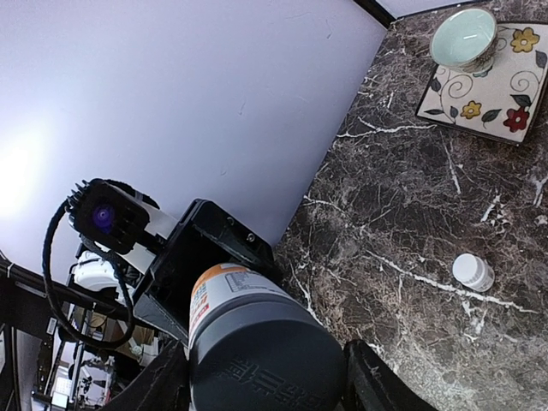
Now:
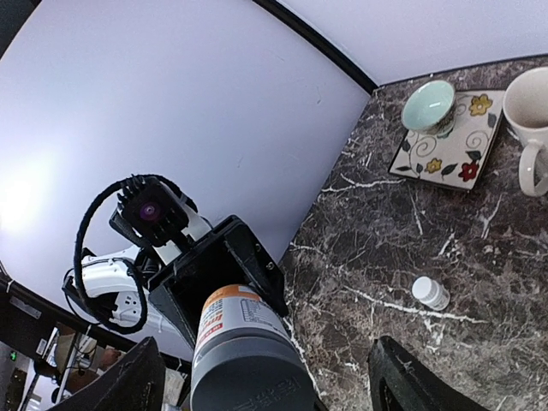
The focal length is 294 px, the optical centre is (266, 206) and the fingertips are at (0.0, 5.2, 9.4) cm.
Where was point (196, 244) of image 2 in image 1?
[167, 241]
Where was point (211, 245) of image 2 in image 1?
[180, 235]
